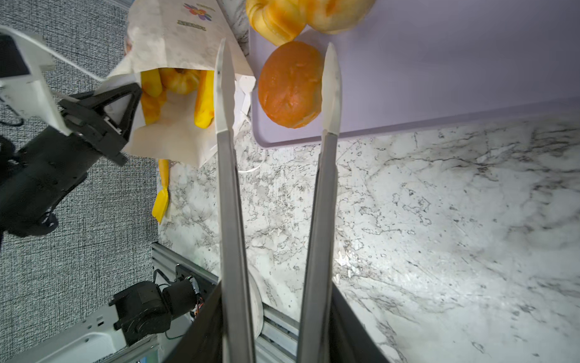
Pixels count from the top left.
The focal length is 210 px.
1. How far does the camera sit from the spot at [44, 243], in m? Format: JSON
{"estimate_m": 0.507}
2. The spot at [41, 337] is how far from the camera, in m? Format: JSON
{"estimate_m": 0.508}
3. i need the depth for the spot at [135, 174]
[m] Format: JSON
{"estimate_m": 0.653}
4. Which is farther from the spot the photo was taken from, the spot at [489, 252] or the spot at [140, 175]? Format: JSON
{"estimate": "spot at [140, 175]"}
